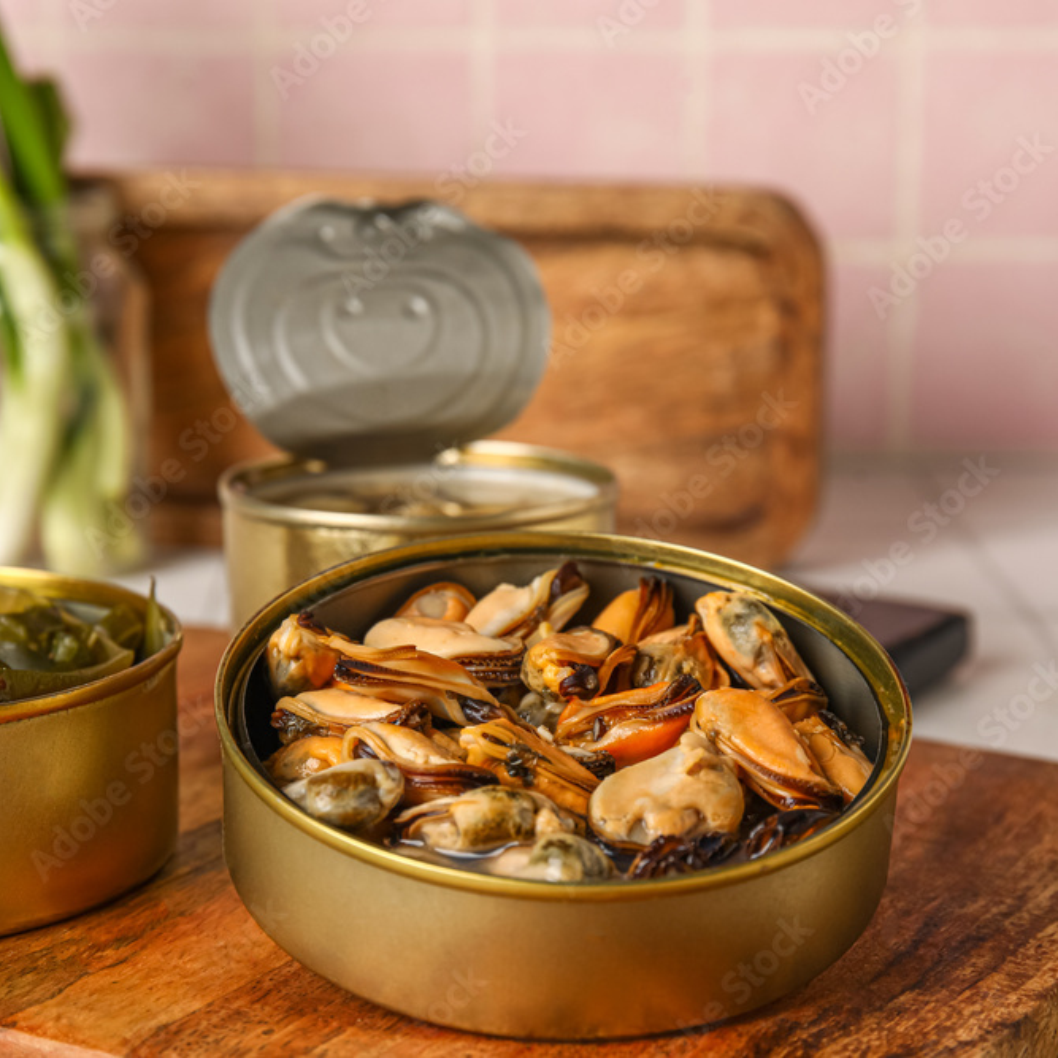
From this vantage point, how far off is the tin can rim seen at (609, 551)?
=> 411 mm
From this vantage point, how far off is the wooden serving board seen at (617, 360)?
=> 651 mm
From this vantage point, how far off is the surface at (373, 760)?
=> 354 mm
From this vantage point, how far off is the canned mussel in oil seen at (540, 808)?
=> 348 mm
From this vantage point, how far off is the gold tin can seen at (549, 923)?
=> 332 mm
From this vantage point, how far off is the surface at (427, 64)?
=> 745 mm
